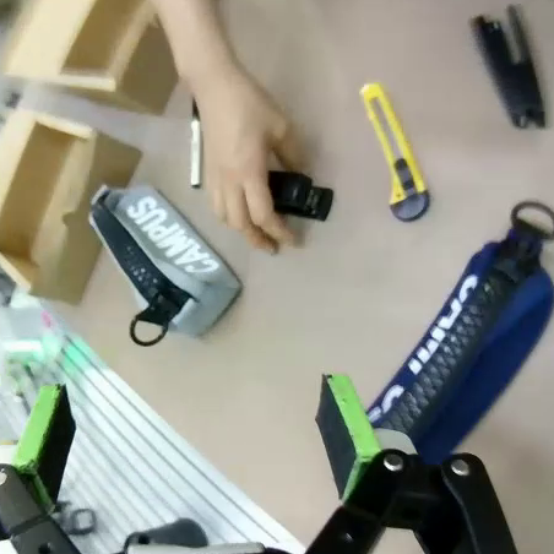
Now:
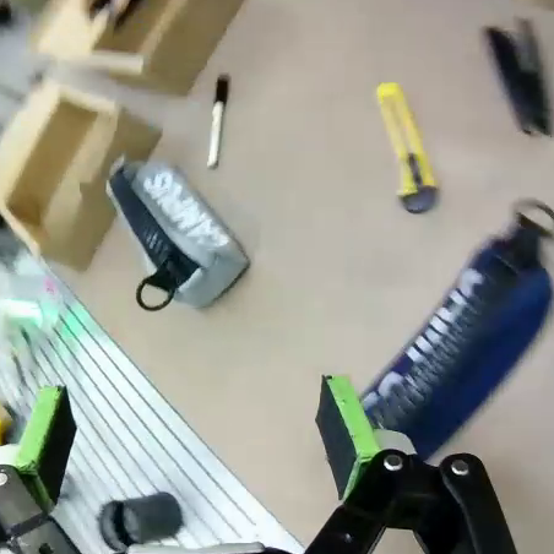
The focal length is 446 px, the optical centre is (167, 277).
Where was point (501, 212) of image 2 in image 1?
[500, 215]
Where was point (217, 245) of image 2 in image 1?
[207, 271]
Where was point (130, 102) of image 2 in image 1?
[106, 123]
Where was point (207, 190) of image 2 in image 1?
[192, 213]
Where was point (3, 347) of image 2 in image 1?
[8, 385]
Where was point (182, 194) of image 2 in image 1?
[167, 219]
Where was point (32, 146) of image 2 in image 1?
[11, 180]
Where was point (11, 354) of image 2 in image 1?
[17, 391]
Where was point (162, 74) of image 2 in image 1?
[135, 91]
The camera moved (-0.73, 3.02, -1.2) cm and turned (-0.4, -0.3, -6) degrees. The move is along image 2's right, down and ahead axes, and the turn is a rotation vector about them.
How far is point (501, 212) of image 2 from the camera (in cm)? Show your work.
In image 1: (500, 215)
Lens distortion: too large to triangulate
Depth by eye ~ 30.6 cm
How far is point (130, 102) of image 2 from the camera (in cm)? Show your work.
In image 1: (106, 123)
Lens distortion: too large to triangulate
Depth by eye ~ 68.8 cm
